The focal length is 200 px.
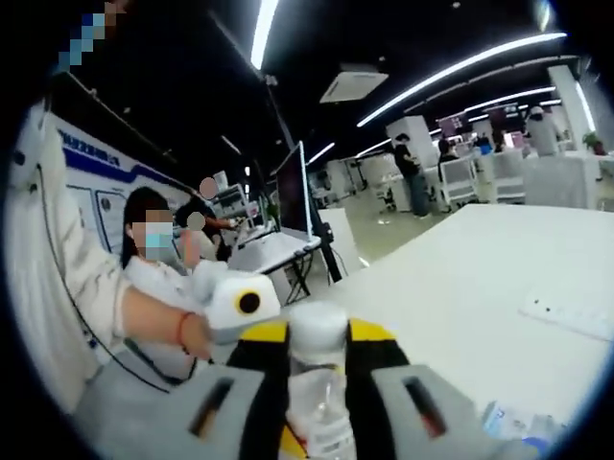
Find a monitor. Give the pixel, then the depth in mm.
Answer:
(293, 192), 556 mm

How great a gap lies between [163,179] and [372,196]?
16.981 ft

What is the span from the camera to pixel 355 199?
5295mm

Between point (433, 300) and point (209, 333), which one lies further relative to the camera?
point (433, 300)

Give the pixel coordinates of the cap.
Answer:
(318,331)

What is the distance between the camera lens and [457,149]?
8.235 feet

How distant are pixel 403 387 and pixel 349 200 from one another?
214.07 inches

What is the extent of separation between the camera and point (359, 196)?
522.5cm

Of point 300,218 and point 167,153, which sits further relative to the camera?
point 167,153

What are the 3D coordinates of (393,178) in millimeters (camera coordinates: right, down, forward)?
(1672, -1175, 3971)

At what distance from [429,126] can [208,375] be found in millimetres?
6217

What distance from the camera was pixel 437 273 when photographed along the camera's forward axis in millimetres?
410

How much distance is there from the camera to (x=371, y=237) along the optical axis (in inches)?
126.44

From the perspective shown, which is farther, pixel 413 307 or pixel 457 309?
pixel 413 307

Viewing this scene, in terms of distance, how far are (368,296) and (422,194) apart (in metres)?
3.30

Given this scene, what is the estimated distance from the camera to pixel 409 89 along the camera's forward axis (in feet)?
9.99

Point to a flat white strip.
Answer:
(566, 316)

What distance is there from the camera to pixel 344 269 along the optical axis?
1.95m

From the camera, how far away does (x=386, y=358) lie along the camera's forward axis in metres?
0.07

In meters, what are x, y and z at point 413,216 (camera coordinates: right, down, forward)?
(1.831, -0.328, 3.468)
